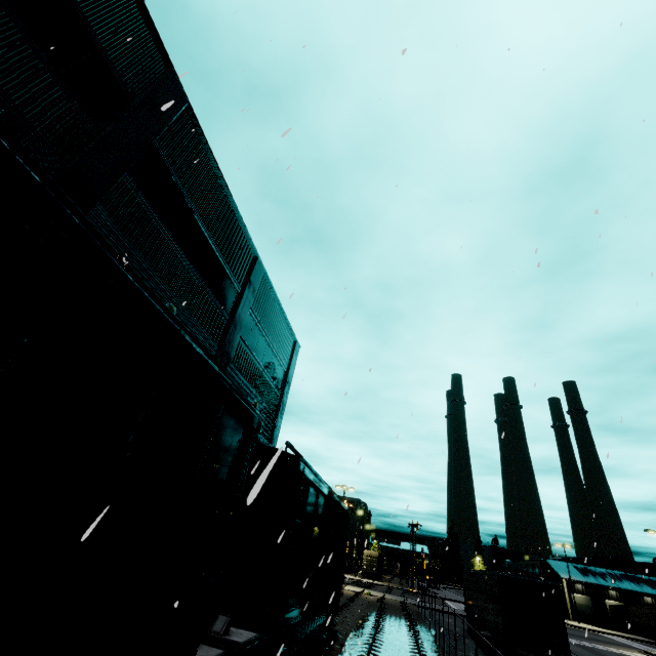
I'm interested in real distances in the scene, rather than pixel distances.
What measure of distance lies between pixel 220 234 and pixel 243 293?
2.93 meters

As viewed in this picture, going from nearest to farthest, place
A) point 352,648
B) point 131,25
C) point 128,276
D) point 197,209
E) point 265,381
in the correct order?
1. point 128,276
2. point 131,25
3. point 197,209
4. point 352,648
5. point 265,381

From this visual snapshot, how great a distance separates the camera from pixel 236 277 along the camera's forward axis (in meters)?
15.3

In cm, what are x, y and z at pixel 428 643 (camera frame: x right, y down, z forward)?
(522, 1631, 1697)

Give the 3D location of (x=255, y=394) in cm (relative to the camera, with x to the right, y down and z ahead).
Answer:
(-389, 356, 1764)

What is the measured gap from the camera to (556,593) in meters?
15.6

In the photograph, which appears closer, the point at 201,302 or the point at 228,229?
the point at 201,302

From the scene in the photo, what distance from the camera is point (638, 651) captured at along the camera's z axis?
105ft

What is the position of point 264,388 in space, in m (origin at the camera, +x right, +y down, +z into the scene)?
(-3.61, 3.49, 18.78)

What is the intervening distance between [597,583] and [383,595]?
43.2m

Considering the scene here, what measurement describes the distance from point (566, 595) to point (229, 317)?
70790 mm

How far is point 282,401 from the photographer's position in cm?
2095

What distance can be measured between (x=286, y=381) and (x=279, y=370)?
3.25 ft

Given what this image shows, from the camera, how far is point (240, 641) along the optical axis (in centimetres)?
593

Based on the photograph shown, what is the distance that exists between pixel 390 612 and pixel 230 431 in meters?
28.1

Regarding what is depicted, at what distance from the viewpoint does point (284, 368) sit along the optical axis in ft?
71.2

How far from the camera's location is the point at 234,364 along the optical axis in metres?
15.3

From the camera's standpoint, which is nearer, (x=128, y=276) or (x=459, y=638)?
(x=128, y=276)

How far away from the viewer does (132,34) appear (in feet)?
30.4

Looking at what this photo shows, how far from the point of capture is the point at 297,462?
331 inches

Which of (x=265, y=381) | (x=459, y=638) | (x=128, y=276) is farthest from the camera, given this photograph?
(x=459, y=638)

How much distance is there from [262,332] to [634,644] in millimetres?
57893

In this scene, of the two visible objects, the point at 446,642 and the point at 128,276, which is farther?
the point at 446,642
